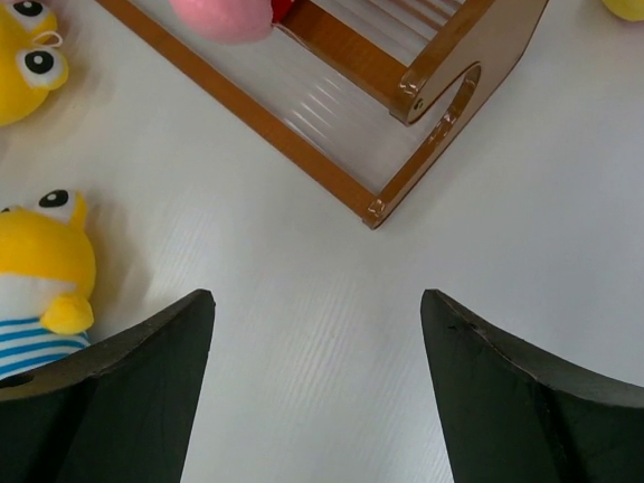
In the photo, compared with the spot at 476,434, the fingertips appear higher.
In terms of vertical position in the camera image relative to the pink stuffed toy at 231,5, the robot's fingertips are further down.
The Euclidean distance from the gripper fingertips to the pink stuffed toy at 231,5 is 4.8 inches.
